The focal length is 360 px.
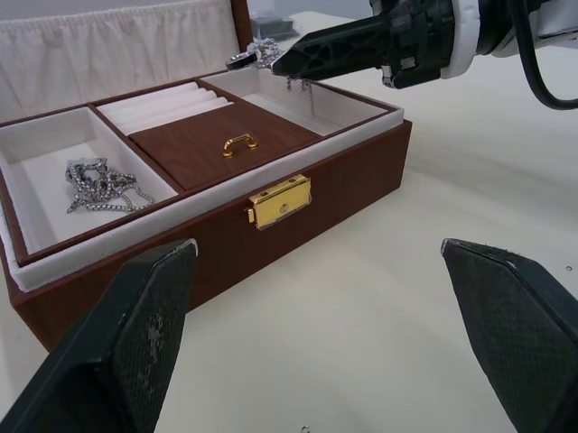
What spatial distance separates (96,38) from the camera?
261 millimetres

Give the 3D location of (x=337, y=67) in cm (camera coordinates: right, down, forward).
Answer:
(2.8, -8.9, 21.1)

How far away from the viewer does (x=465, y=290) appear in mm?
89

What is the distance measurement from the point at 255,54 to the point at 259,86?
0.099 m

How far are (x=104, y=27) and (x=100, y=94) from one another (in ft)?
0.159

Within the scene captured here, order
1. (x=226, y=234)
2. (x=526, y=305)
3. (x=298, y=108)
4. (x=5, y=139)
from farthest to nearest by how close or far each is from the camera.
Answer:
(x=298, y=108)
(x=5, y=139)
(x=226, y=234)
(x=526, y=305)

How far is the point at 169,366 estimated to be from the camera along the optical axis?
0.077 metres

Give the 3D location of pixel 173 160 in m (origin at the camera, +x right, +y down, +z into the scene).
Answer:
(-0.057, -0.027, 0.176)

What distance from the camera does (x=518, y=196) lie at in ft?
0.800

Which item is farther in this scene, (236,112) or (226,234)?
(236,112)

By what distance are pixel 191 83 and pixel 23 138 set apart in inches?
4.75

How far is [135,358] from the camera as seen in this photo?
0.201ft

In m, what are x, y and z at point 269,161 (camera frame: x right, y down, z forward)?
(-0.010, -0.026, 0.172)

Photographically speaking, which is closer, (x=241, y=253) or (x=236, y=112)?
(x=241, y=253)

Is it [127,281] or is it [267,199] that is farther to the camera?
[267,199]

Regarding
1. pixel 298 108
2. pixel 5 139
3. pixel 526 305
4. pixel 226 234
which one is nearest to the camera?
pixel 526 305

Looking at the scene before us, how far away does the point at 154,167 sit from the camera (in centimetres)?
17.2

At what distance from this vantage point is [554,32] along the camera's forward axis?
19.7 cm

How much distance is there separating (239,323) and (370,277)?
7.3cm

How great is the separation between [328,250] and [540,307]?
147 mm

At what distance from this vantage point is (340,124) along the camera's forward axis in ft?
0.860

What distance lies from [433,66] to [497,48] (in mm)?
43

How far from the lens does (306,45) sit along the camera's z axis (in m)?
0.208
